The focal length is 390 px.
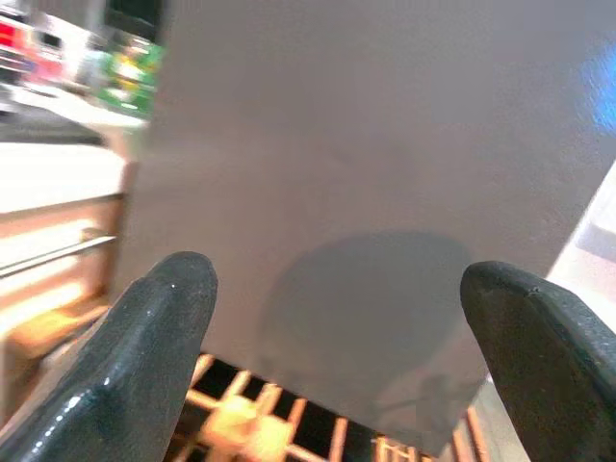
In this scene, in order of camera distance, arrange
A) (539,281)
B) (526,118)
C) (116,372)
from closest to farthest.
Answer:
(116,372)
(539,281)
(526,118)

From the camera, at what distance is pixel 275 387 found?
0.42 meters

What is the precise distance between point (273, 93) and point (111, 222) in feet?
0.74

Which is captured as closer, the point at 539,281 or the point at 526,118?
the point at 539,281

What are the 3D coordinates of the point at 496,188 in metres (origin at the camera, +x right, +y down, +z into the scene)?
(0.152, -0.038, 0.317)

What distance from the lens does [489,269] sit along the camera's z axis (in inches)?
3.61

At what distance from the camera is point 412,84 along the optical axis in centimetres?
30.7

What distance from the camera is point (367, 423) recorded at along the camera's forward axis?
413mm

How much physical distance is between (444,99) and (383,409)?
0.30m

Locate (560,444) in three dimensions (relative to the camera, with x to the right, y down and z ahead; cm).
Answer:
(4.3, 3.6, 6.7)

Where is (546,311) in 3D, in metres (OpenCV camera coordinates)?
(0.043, 0.014, 0.071)

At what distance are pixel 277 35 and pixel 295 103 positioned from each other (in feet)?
0.18

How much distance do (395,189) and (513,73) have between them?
0.12m

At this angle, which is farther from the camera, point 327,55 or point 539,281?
point 327,55

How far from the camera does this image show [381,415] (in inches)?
15.97

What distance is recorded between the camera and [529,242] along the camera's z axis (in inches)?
12.77

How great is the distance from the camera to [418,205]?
33.3 centimetres

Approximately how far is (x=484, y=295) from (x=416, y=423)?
36.2 cm

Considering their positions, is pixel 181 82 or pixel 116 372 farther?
pixel 181 82

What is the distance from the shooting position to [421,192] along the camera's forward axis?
33.0 cm

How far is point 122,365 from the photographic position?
57mm

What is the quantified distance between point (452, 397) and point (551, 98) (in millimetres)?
280

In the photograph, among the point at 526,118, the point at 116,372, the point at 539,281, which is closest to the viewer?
the point at 116,372
